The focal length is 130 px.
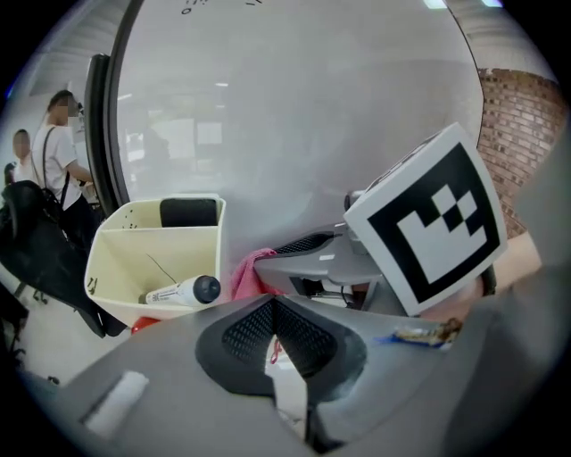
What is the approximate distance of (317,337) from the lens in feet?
0.199

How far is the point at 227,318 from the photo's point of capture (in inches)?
2.49

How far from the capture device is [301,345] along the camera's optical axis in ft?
0.237

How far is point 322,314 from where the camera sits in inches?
2.82

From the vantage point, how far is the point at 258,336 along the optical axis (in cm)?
7.9

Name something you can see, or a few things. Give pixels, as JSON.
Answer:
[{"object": "black eraser", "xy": [187, 212]}, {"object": "marker", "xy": [184, 291]}]

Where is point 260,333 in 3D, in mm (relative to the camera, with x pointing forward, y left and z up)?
(81, 20, -75)

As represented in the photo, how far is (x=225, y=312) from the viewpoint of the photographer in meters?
0.069

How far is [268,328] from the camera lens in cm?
9.4

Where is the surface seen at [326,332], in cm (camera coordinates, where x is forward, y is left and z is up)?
(5.6, -1.9, -5.1)

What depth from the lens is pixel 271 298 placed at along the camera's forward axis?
0.099 metres
